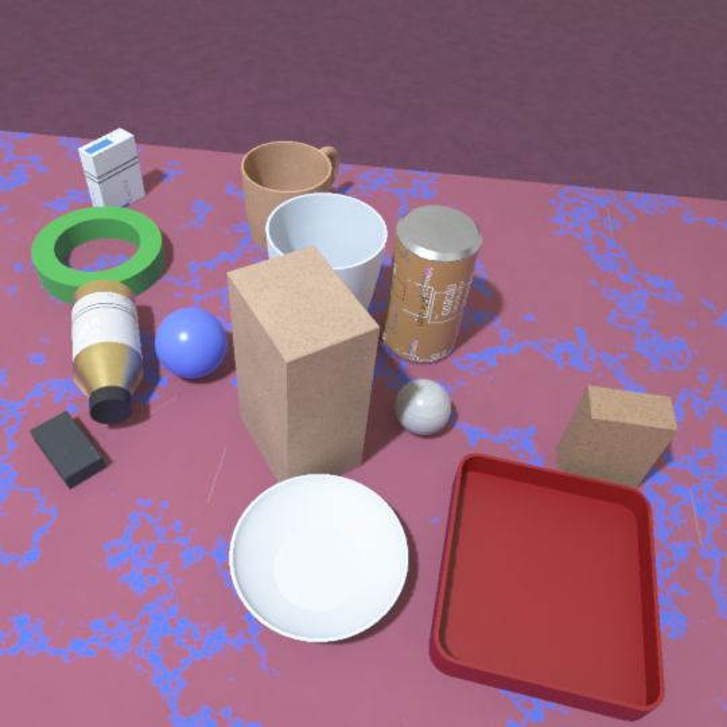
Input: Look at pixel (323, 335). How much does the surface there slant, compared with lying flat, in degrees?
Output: ~0°
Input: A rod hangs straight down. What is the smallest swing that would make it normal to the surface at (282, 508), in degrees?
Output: ~40°
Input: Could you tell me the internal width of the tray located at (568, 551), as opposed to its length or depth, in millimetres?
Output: ~133 millimetres
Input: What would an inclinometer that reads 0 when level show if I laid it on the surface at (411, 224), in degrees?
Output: ~1°
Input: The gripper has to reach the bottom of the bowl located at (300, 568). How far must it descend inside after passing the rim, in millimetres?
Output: ~24 millimetres
